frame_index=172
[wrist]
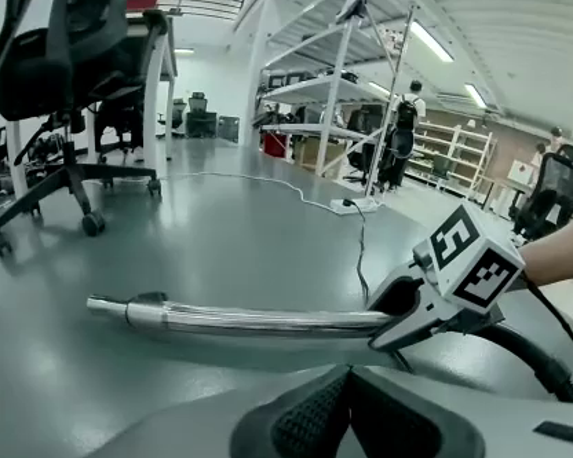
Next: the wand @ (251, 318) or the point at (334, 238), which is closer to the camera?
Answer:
the wand @ (251, 318)
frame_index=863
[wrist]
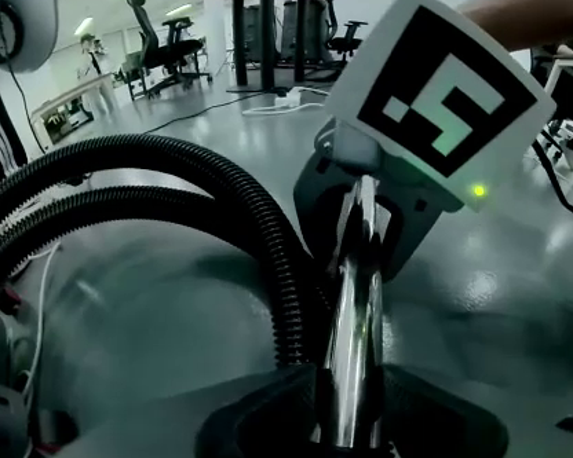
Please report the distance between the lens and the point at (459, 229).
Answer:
26 centimeters
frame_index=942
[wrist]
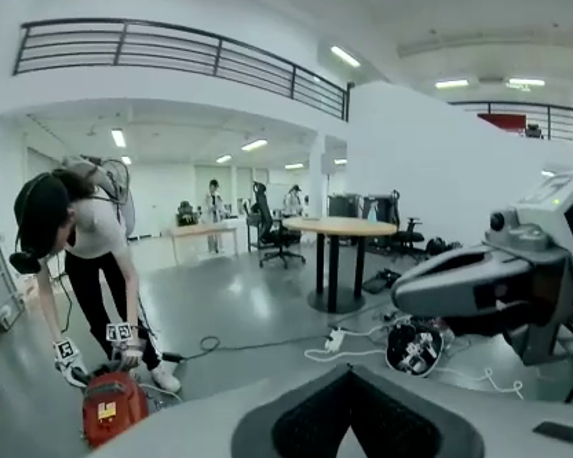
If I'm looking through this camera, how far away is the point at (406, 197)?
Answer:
359 centimeters
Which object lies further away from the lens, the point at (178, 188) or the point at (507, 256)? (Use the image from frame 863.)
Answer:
the point at (178, 188)
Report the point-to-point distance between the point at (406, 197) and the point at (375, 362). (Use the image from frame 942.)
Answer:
344 centimeters
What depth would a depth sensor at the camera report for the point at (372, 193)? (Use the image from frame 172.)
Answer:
268 centimeters
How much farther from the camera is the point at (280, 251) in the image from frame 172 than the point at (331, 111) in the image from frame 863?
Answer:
40 centimeters
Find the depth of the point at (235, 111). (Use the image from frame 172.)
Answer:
609 centimeters
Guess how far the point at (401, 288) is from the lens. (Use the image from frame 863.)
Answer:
20 centimeters
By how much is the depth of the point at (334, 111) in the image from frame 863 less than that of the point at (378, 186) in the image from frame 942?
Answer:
397 centimeters
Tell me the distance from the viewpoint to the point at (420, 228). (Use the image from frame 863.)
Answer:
14 centimeters
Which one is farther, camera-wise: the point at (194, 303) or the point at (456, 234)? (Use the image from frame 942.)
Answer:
the point at (456, 234)
